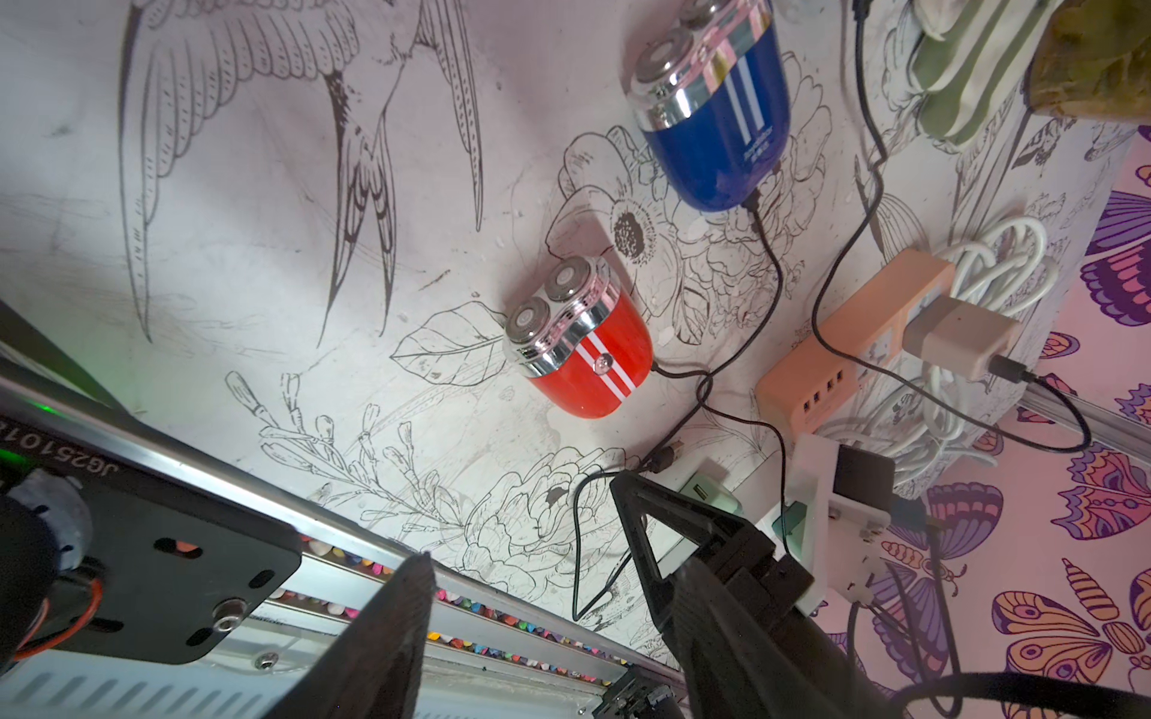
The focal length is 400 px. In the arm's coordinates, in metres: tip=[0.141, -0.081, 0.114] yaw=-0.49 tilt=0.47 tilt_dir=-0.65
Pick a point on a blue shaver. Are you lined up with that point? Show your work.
Blue shaver: at (709, 83)
Where the gripper would land: (446, 355)
Gap right in the picture ≈ 0.095 m
Gap up in the picture ≈ 0.095 m
Picture right, in the arm's axes = (cos(yaw), sin(yaw)) = (cos(-0.49), sin(-0.49)) = (0.882, -0.471)
Picture up, in the arm's axes = (-sin(yaw), cos(yaw)) = (0.471, 0.882)
Move = gap right × picture right + gap up × picture up = 0.095 × (0.882, -0.471) + 0.095 × (0.471, 0.882) = (0.129, 0.039) m
Goal = tip + move = (0.141, -0.081) + (0.129, 0.039) = (0.270, -0.042) m
Length of the move = √(0.129² + 0.039²) = 0.135 m
Lined up (within 0.02 m)? 0.135 ≥ 0.02, so no
